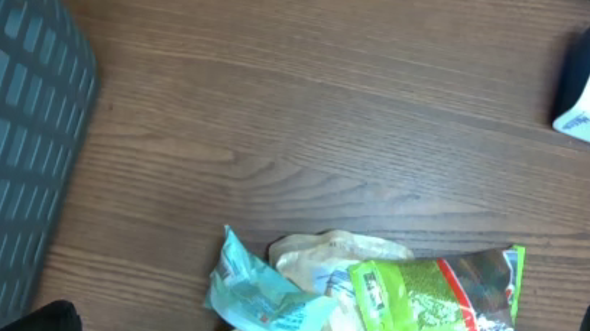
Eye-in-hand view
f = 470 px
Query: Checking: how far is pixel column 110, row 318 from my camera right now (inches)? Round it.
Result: I'd estimate 17 inches.
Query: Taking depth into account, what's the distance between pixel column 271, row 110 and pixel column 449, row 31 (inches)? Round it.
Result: ~8 inches
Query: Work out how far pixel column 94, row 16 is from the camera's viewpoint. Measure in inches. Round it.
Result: I'd estimate 19 inches.
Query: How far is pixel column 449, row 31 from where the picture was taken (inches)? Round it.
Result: Maybe 19 inches.
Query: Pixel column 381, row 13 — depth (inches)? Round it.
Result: It's 19 inches away.
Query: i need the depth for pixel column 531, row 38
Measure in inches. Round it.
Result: Somewhere near 19 inches.
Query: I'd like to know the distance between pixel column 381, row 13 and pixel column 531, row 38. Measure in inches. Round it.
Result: About 6 inches.
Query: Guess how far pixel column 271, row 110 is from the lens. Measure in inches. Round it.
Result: Around 19 inches.
